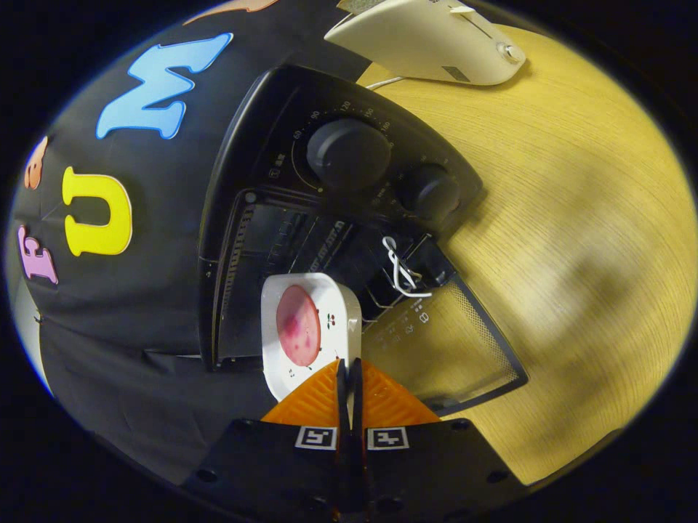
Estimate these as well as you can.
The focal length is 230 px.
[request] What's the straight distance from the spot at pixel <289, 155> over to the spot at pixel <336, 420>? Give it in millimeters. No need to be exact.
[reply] 128mm
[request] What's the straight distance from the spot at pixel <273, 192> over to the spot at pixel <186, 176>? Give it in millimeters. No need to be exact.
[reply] 524mm
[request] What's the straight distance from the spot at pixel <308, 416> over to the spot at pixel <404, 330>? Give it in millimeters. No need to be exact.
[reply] 137mm
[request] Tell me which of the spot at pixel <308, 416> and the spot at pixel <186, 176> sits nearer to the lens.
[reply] the spot at pixel <308, 416>
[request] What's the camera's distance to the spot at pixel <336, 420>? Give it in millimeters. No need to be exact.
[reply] 75mm
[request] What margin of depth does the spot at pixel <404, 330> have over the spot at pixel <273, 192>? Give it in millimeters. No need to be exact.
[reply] 98mm
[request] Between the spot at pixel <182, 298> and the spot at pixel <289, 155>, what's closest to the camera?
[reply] the spot at pixel <289, 155>
